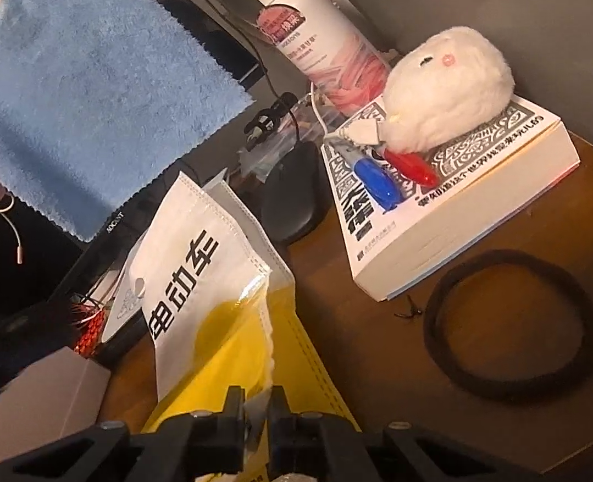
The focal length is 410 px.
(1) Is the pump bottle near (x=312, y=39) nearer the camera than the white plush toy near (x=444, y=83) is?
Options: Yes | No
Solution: No
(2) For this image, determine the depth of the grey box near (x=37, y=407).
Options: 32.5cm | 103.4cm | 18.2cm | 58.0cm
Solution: 32.5cm
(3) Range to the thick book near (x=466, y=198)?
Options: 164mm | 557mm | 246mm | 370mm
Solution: 164mm
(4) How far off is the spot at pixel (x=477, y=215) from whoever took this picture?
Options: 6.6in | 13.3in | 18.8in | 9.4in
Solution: 6.6in
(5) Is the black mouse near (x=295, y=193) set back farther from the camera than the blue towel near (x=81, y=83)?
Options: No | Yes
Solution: No
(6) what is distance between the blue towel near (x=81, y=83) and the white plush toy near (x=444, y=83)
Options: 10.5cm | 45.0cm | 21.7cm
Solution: 45.0cm
